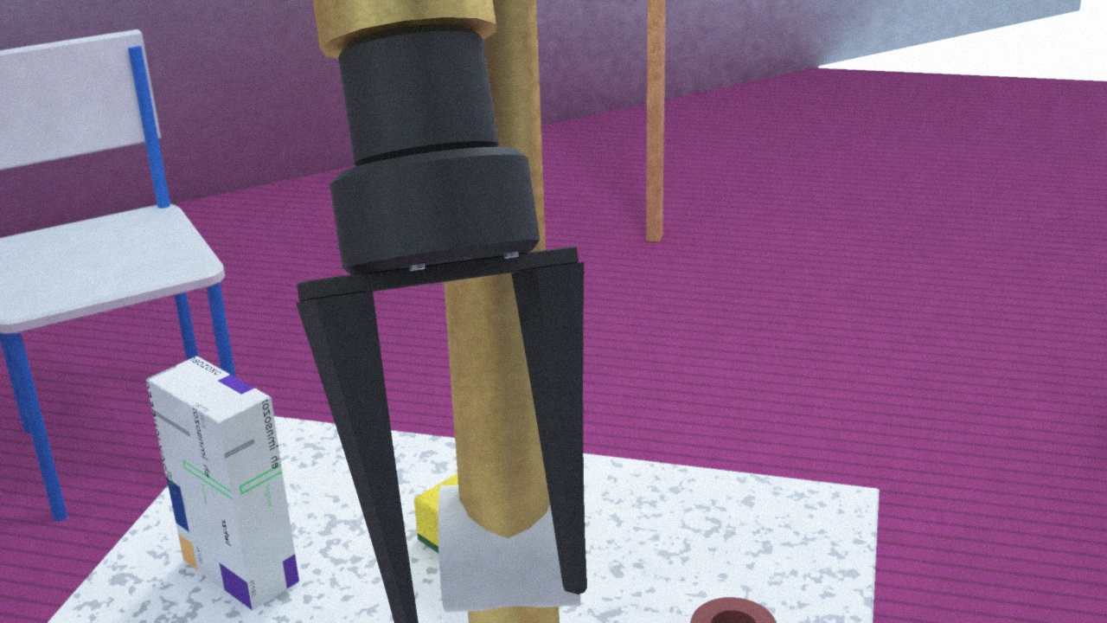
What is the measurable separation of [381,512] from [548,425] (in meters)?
0.069

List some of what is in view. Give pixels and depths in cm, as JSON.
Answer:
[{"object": "box", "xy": [225, 479], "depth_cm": 87.9}]

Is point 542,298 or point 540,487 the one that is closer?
point 542,298

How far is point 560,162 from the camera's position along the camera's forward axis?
4.250 metres

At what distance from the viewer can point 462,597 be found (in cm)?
75.4

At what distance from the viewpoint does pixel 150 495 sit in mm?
2637

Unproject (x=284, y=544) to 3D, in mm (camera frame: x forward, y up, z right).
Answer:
(933, -171, -198)

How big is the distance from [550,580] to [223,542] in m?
0.292

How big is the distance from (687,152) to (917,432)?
5.774 feet

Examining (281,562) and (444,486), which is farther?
(281,562)

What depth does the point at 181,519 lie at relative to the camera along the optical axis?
95.7 cm

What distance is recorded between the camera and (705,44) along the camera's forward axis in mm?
4783

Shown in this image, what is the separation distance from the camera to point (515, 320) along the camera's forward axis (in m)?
0.698

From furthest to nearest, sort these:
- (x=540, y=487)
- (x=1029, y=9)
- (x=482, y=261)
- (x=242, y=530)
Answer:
(x=1029, y=9), (x=242, y=530), (x=540, y=487), (x=482, y=261)

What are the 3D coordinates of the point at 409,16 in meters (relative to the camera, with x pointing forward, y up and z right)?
(0.390, 0.091, -0.044)

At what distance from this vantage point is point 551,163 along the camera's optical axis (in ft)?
13.905

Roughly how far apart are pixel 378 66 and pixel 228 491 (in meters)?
0.552

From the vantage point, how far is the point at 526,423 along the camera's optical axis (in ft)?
2.373
